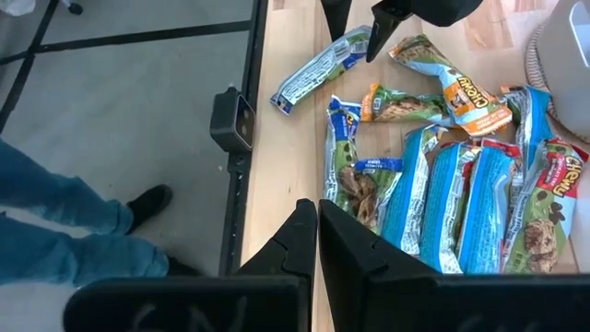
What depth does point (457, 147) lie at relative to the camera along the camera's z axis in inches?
9.91

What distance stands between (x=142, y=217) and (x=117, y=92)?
717 mm

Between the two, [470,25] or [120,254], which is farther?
[120,254]

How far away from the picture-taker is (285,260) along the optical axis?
6.3 centimetres

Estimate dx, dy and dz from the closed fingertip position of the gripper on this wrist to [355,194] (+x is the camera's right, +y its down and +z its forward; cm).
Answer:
(4.2, 0.8, 15.0)

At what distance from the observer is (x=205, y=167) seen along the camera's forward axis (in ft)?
4.128

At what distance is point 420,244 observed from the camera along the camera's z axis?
0.238 m

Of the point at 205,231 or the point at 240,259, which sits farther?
the point at 205,231

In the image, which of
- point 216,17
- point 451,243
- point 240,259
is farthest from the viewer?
point 216,17

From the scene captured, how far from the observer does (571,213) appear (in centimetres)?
22.5

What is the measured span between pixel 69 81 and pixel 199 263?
127.1 centimetres

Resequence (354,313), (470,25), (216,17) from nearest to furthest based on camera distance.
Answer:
1. (354,313)
2. (470,25)
3. (216,17)

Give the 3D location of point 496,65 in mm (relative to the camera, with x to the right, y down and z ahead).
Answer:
(208, -100, 305)

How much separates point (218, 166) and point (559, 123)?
44.23 inches

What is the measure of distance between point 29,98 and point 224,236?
76.23 inches

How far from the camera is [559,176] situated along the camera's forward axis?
227mm

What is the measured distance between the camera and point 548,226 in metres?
0.224

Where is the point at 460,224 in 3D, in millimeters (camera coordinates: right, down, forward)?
(138, 50, 247)

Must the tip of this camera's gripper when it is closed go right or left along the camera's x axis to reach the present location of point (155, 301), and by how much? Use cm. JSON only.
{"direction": "left", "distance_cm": 2.7}

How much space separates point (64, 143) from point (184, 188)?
0.726m

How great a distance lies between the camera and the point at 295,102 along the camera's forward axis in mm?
313

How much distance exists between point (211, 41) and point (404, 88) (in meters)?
1.432

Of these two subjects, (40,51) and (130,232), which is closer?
(130,232)

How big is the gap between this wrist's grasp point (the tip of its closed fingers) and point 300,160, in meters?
0.195

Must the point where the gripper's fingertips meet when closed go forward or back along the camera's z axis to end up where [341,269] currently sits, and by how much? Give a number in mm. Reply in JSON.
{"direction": "back", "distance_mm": 35}

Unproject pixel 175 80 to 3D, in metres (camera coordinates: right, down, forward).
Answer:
(-0.579, -0.406, 1.465)

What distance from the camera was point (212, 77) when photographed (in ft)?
4.697
